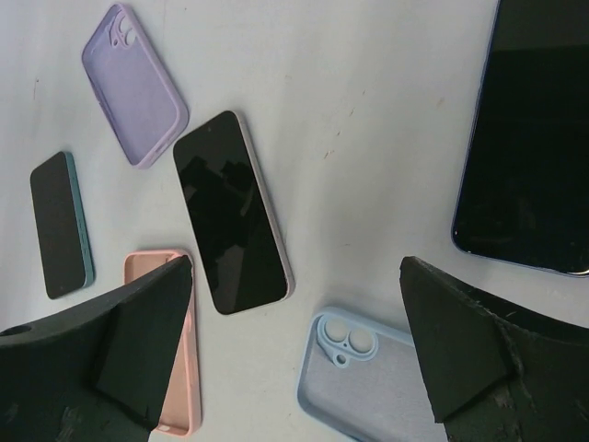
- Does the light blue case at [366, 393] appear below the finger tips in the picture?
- Yep.
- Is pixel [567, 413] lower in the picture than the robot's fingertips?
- Yep.
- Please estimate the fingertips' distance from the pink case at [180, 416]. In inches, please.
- The distance separating the pink case at [180, 416] from the fingertips is 8.9 in.
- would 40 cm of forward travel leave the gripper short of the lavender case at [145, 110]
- Nope.
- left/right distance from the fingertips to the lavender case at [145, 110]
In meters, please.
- With respect to the gripper tips, the lateral displacement of the lavender case at [145, 110] is 0.135 m to the left.
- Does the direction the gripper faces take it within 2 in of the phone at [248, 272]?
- Nope.
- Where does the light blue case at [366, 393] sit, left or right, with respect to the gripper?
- For alignment with the light blue case at [366, 393], the direction of travel is right.
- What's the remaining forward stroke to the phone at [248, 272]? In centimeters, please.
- The phone at [248, 272] lies ahead of the gripper tips, along the gripper axis, by 5.7 cm.
